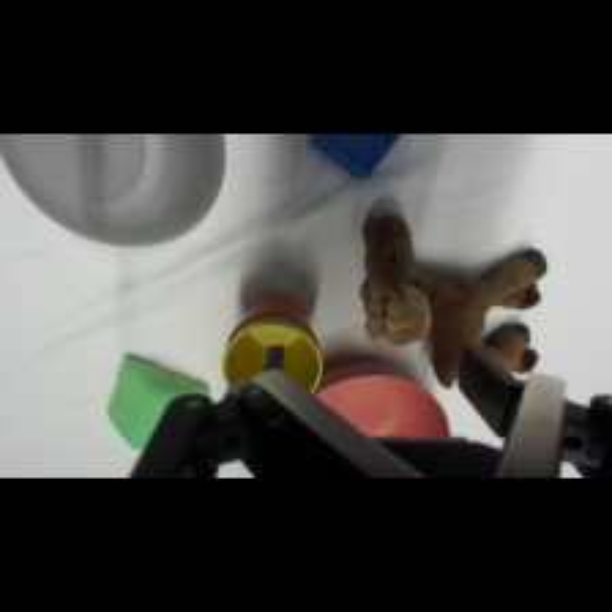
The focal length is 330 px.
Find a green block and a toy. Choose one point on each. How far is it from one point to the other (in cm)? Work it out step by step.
Green block: pixel (143, 392), depth ≈ 33.8 cm
Toy: pixel (405, 304), depth ≈ 29.2 cm
Offset across the image ≈ 26.9 cm
Depth offset = 33.8 - 29.2 = 4.6 cm
Total distance = √(offset across the image² + depth offset²) = √(26.9² + 4.6²) = 27.3 cm
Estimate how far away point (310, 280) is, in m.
0.34
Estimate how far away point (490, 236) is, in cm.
33.7
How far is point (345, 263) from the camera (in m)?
0.34
